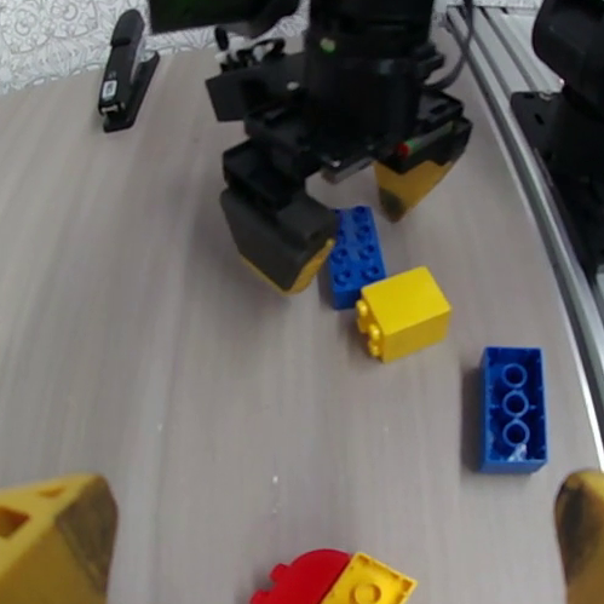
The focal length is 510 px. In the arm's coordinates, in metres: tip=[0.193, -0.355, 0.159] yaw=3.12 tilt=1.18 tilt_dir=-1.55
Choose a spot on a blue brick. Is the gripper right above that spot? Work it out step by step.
Blue brick: pixel (355, 256)
Where the gripper would land: (362, 571)
Offset right in the picture ≈ 0.003 m
Offset up in the picture ≈ 0.175 m
Picture right, in the arm's axes = (cos(yaw), sin(yaw)) = (cos(3.12), sin(3.12)) = (-1.000, 0.022)
Picture up, in the arm's axes = (-sin(yaw), cos(yaw)) = (-0.022, -1.000)
Move = offset right × picture right + offset up × picture up = 0.003 × (-1.000, 0.022) + 0.175 × (-0.022, -1.000) = (-0.007, -0.175) m
Target = tip + move = (0.193, -0.355) + (-0.007, -0.175) = (0.186, -0.530) m
Length of the move = √((-0.007)² + (-0.175)²) = 0.175 m
Lined up (within 0.02 m)? 0.175 ≥ 0.02, so no
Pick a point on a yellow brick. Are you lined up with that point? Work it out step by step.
Yellow brick: pixel (403, 314)
Where the gripper would land: (362, 571)
Offset right in the picture ≈ 0.026 m
Offset up in the picture ≈ 0.126 m
Picture right, in the arm's axes = (cos(yaw), sin(yaw)) = (cos(3.12), sin(3.12)) = (-1.000, 0.022)
Picture up, in the arm's axes = (-sin(yaw), cos(yaw)) = (-0.022, -1.000)
Move = offset right × picture right + offset up × picture up = 0.026 × (-1.000, 0.022) + 0.126 × (-0.022, -1.000) = (-0.029, -0.125) m
Target = tip + move = (0.193, -0.355) + (-0.029, -0.125) = (0.164, -0.480) m
Length of the move = √((-0.029)² + (-0.125)²) = 0.128 m
Lined up (within 0.02 m)? 0.128 ≥ 0.02, so no
